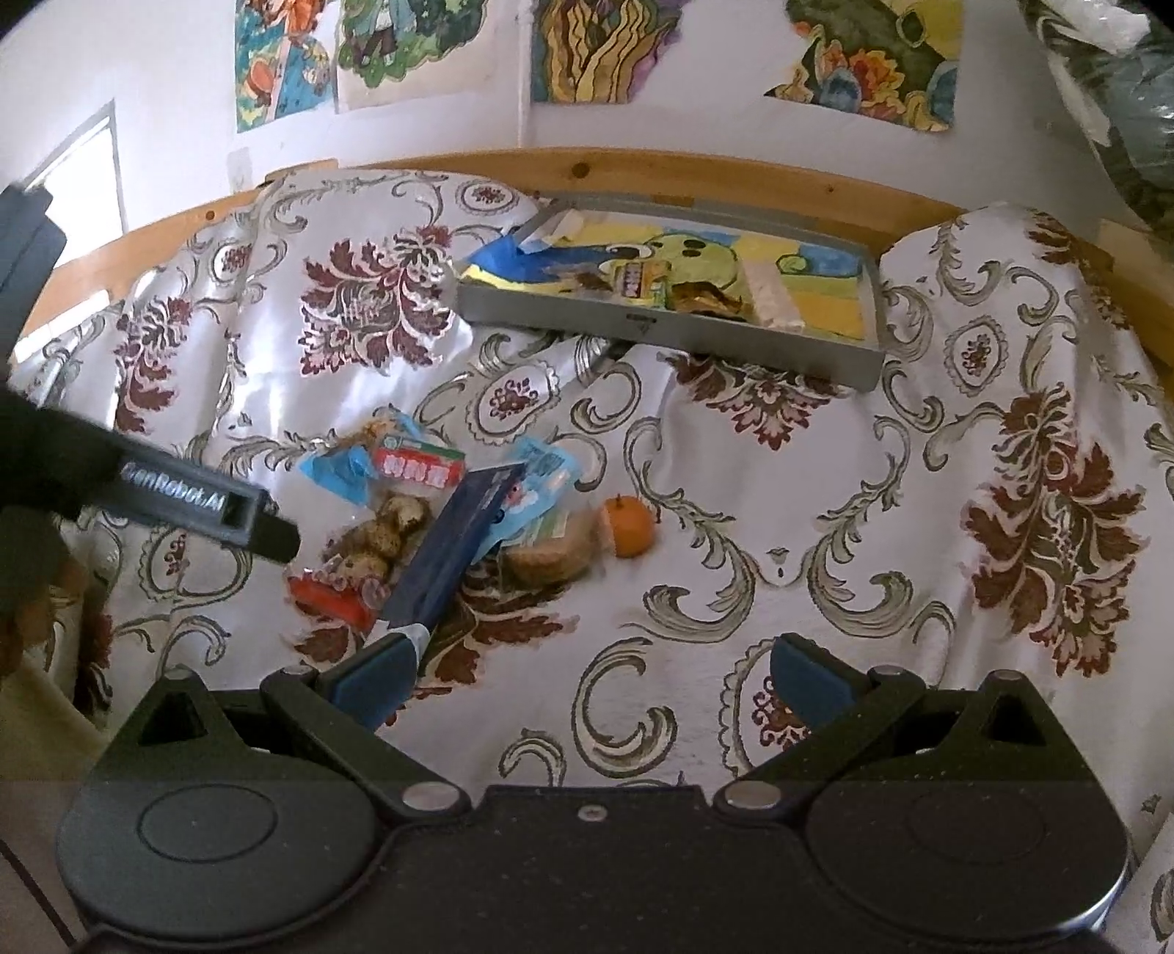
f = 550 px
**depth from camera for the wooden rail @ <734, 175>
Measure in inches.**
Approximately 20.4 inches.

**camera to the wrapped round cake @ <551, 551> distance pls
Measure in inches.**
Somewhere near 11.5 inches.

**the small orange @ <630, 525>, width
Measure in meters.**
About 0.028 meters, judging by the image.

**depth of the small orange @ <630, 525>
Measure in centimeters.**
Approximately 31.3 centimeters.

